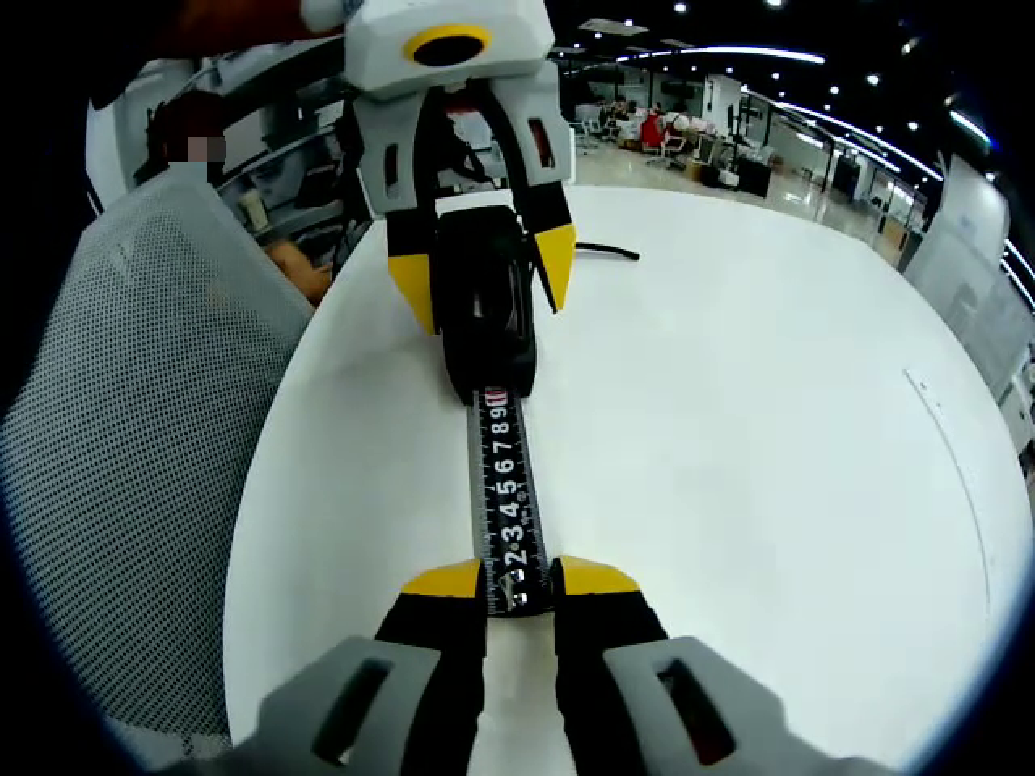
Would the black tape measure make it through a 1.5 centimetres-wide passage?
nope

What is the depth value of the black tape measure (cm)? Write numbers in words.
twelve centimetres

